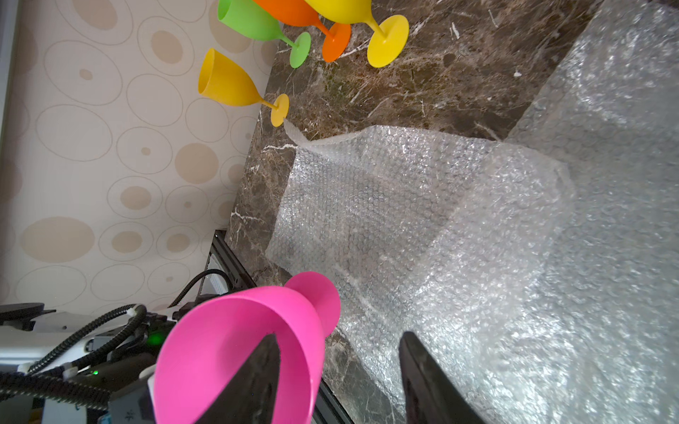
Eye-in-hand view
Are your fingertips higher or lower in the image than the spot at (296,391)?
In the image, the fingertips appear higher than the spot at (296,391).
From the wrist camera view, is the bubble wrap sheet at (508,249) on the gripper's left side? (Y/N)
N
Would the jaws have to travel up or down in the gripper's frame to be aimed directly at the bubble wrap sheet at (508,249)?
It's down.
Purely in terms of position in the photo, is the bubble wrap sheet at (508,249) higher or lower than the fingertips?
In the photo, the bubble wrap sheet at (508,249) appears higher than the fingertips.
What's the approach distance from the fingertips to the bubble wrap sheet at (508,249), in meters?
0.130 meters or so.
